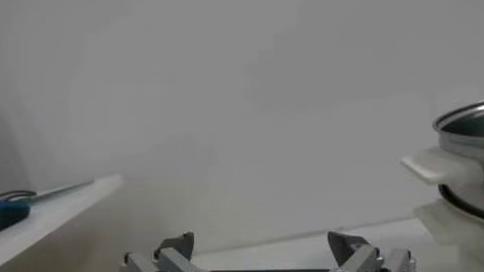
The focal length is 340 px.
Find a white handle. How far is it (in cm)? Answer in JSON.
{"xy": [439, 167], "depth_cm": 30.5}
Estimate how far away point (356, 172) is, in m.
0.641
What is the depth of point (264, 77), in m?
0.626
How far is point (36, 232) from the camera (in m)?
0.374
